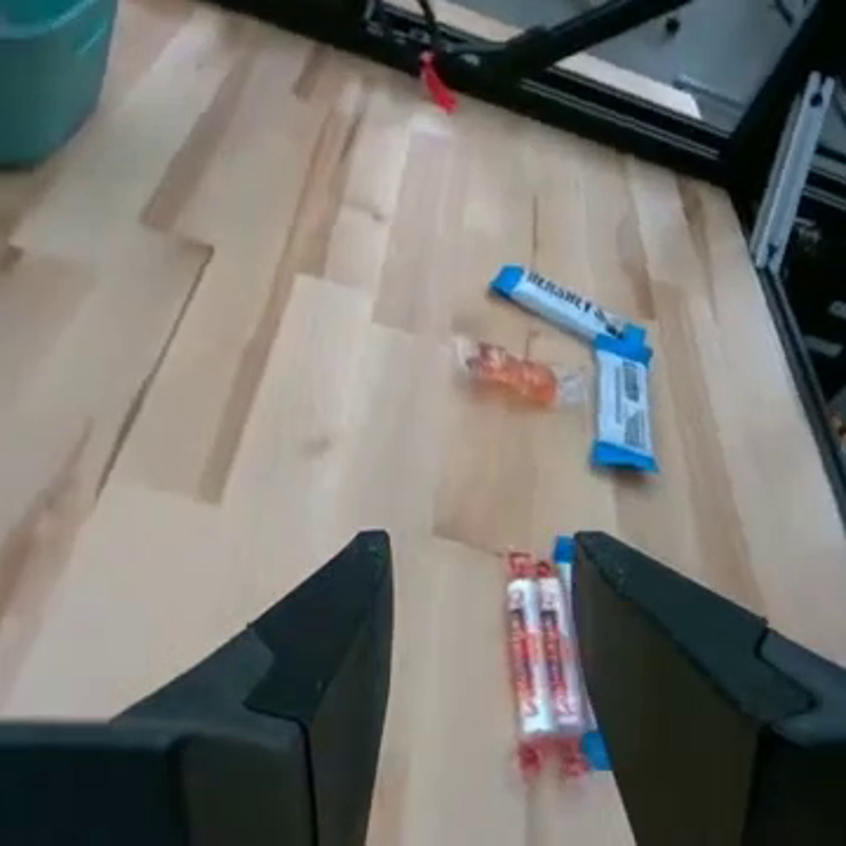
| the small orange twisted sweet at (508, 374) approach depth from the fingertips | 279 mm |
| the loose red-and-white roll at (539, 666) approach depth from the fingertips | 144 mm |
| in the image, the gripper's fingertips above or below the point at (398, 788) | above |
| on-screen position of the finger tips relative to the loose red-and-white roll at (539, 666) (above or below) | above |
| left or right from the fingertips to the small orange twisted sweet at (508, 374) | right |
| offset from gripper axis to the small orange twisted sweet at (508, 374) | 36 mm right; 51 mm down |
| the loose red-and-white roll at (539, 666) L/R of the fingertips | right |
